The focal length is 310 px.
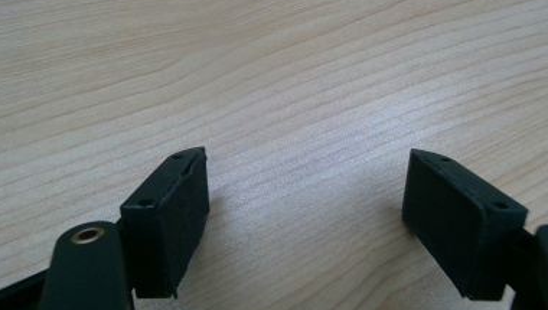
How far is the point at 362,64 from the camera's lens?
0.140 metres

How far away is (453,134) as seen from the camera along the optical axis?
121mm

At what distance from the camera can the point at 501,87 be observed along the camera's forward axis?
133 millimetres

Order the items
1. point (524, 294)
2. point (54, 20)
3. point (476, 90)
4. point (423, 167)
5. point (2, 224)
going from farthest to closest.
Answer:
1. point (54, 20)
2. point (476, 90)
3. point (2, 224)
4. point (423, 167)
5. point (524, 294)

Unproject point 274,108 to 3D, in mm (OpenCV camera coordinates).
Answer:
(0, -19, 128)

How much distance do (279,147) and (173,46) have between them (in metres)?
0.073

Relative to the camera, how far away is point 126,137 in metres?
0.121

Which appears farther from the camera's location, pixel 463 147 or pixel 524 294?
pixel 463 147

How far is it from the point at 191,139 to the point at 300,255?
0.195 feet

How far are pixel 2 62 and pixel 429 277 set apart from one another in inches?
7.59

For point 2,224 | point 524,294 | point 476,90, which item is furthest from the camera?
point 476,90

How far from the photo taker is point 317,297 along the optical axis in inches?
3.67

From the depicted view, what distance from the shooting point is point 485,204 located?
0.208 ft

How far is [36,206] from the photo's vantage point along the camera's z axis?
10.8 cm

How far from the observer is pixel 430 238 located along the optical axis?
0.079 m

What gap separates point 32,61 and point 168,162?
4.28 inches

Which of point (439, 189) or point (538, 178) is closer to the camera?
point (439, 189)

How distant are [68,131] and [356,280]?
0.391ft

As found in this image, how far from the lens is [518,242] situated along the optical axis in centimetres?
6.3

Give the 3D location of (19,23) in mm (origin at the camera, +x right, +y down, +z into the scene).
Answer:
(-125, -65, 154)

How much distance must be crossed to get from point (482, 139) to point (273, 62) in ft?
0.299

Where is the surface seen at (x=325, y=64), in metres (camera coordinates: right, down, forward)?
(0.023, -0.041, 0.140)

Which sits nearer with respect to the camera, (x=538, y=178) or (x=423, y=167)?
(x=423, y=167)
